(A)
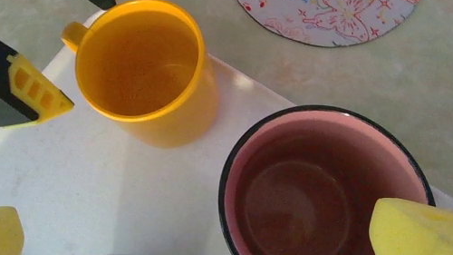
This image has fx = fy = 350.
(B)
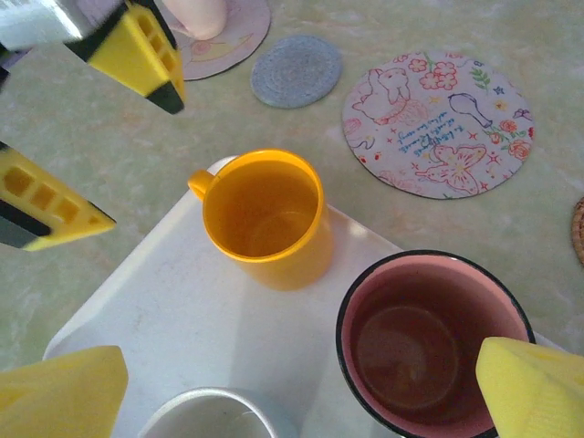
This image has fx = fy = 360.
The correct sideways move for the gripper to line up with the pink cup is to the right.
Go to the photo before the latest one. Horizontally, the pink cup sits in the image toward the right.
